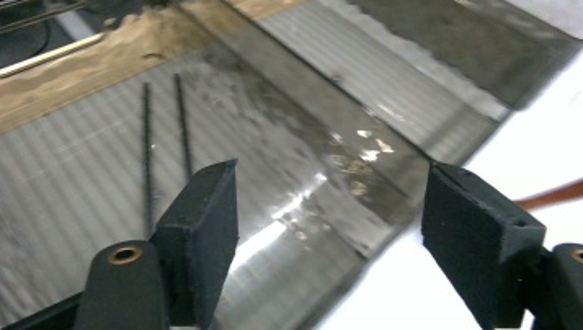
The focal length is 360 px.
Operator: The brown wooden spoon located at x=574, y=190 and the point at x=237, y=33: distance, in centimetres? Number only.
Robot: 27.7
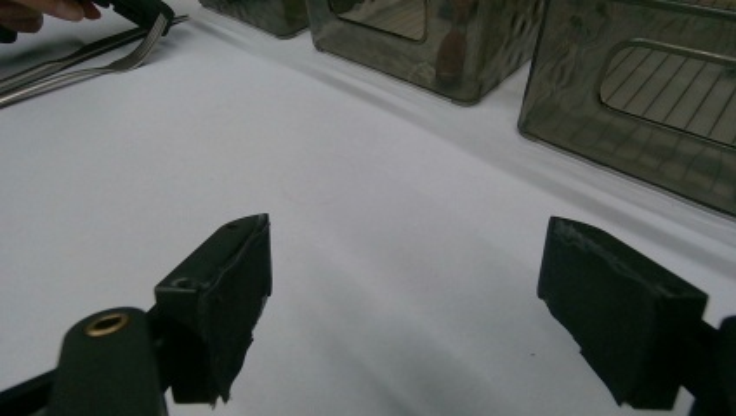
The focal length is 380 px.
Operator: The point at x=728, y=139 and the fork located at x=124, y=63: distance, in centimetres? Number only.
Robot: 41.2
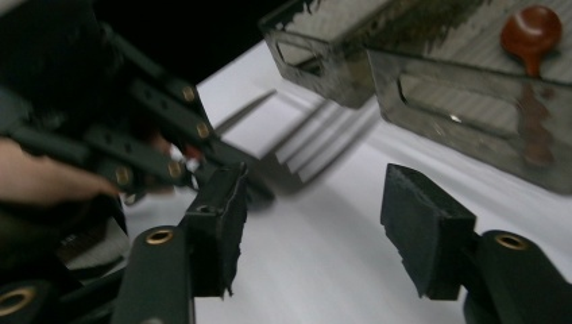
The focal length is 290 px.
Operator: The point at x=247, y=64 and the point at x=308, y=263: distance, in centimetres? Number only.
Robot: 38.3
